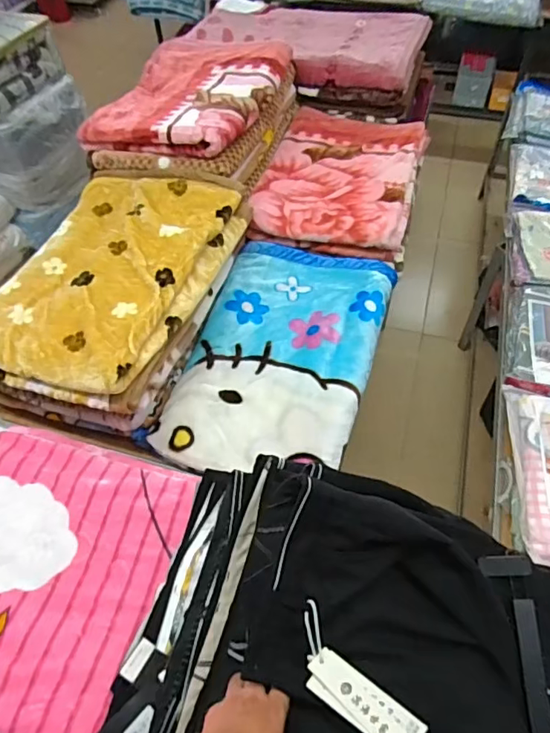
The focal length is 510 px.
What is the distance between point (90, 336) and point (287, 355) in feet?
1.50

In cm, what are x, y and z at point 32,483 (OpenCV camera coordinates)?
(-47.7, 23.0, 100.8)

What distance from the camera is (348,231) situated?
4.570 feet

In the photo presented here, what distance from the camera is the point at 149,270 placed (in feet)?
3.92

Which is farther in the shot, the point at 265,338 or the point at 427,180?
the point at 427,180

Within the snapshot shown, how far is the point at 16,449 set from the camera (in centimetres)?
104.6

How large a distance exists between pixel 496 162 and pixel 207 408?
1688 mm

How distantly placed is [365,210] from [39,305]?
87.2cm

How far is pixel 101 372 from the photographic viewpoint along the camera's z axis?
99.4 centimetres

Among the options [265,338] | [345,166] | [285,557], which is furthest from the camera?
[345,166]

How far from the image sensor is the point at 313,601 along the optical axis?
1.715ft

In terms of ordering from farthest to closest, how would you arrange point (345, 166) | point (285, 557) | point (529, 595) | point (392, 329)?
point (392, 329)
point (345, 166)
point (529, 595)
point (285, 557)

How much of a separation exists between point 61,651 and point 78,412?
19.48 inches

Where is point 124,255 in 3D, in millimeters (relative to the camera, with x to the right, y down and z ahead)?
(-367, -271, 1250)

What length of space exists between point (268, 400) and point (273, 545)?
641mm

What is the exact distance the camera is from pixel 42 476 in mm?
1017

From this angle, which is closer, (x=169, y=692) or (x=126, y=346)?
(x=169, y=692)

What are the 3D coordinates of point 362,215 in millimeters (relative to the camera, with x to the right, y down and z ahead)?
(238, -409, 1396)

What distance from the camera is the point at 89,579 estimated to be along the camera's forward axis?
35.98 inches

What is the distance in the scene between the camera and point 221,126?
4.464ft

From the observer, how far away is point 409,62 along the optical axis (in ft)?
5.67

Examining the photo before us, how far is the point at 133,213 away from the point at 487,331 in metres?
1.17

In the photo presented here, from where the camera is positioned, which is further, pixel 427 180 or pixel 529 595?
pixel 427 180
